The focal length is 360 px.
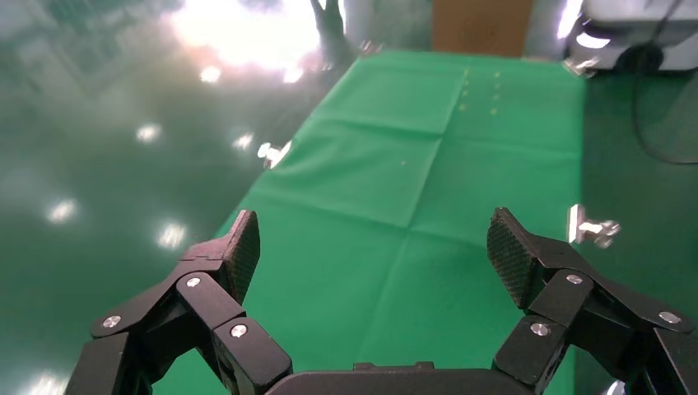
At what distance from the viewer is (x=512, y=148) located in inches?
28.41

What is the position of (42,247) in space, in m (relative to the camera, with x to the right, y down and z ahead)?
(-0.558, 0.083, 0.644)

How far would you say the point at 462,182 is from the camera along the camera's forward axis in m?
0.672

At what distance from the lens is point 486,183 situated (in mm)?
666

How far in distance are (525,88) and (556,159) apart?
0.247 meters

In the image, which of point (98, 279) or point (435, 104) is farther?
point (435, 104)

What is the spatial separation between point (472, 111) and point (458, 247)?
37.8 centimetres

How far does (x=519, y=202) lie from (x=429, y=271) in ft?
0.722

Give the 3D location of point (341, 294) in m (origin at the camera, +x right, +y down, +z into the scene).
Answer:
(-0.013, 0.140, 0.542)

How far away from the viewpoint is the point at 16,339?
0.532 metres

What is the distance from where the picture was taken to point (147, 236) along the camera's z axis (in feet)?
2.121

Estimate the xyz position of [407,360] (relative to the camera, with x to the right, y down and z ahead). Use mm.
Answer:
(76, 210, 473)

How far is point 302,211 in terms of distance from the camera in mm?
652

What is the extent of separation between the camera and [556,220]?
60.0 centimetres

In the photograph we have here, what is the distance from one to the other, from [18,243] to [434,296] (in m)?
0.746

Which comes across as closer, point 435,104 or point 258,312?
point 258,312

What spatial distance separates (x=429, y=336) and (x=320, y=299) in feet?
0.539

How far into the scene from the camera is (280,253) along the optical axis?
598 millimetres

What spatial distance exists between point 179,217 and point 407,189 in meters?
0.431

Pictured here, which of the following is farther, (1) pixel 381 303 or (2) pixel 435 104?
(2) pixel 435 104

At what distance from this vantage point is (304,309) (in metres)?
0.531
